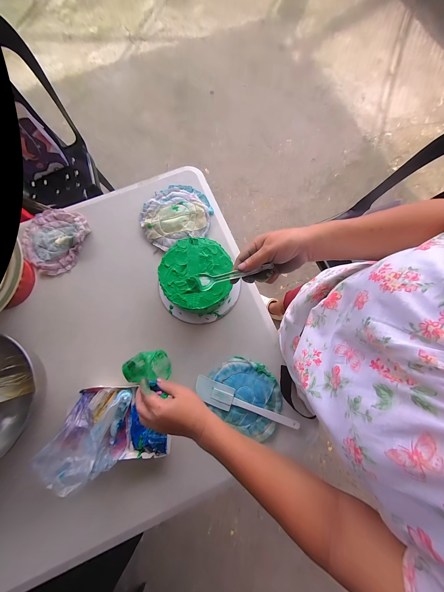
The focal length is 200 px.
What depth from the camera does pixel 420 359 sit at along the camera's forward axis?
0.498 feet

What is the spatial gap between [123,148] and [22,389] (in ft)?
5.336

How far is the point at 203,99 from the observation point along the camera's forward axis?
4.765 feet

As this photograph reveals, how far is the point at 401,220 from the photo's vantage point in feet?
0.871

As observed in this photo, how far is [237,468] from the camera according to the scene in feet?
0.884

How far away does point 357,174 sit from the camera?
134.7cm

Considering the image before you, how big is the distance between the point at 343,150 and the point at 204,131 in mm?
1001

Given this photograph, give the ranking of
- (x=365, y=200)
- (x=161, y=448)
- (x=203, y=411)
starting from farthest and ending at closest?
(x=365, y=200), (x=161, y=448), (x=203, y=411)

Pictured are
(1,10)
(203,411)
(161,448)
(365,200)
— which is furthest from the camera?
(1,10)

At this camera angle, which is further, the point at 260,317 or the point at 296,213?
the point at 296,213

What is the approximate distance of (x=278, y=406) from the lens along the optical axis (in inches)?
17.09

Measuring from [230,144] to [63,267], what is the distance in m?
1.494

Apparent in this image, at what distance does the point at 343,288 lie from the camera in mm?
258

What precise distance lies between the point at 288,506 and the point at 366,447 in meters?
0.147

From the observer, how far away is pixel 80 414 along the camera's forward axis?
0.375 meters

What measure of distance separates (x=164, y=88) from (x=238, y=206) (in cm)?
103.6

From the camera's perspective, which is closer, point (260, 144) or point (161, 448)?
point (161, 448)

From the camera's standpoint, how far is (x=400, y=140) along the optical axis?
1434 mm

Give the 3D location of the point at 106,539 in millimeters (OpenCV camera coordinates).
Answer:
(-220, 464, 383)

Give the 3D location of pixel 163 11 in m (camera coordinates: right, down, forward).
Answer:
(-0.444, -2.152, 1.516)

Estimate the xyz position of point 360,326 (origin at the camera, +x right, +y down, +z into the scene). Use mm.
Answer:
(138, 31, 200)

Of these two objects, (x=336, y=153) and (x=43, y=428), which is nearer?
(x=43, y=428)

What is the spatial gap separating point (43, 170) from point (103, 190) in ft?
1.281
